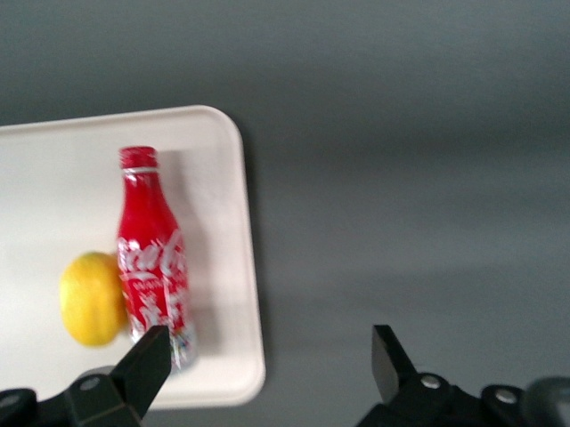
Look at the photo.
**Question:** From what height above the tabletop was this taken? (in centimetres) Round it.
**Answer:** The camera is 31 cm above the tabletop.

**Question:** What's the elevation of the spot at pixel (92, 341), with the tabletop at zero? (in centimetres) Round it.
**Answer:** Relative to the tabletop, the height of the spot at pixel (92, 341) is 5 cm.

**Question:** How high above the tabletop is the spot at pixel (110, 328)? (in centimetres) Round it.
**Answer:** The spot at pixel (110, 328) is 4 cm above the tabletop.

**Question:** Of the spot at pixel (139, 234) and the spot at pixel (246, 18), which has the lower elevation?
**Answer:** Of the spot at pixel (139, 234) and the spot at pixel (246, 18), the spot at pixel (246, 18) is lower.

